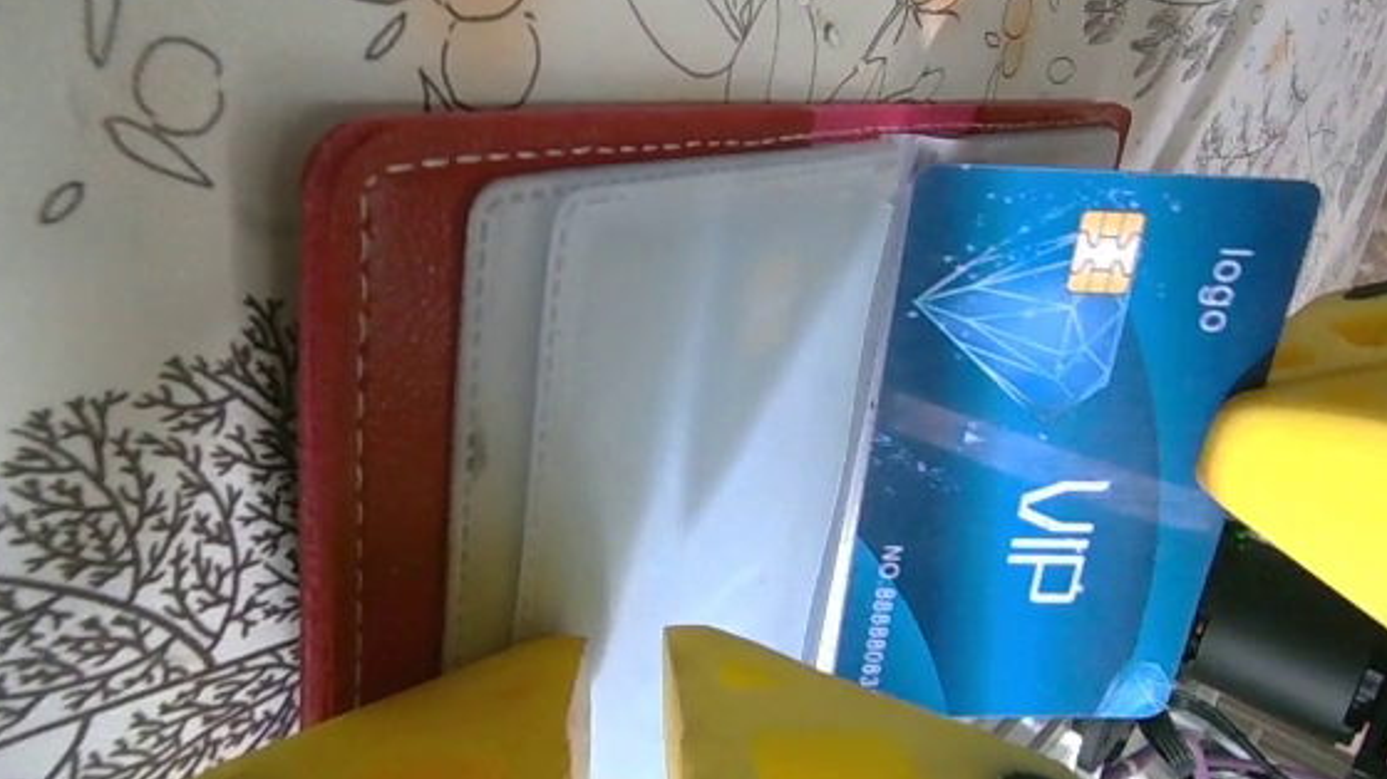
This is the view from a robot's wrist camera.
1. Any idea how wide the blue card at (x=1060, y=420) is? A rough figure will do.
Something like 5 cm.
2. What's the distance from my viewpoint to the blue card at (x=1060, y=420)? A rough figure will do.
13 cm or so.
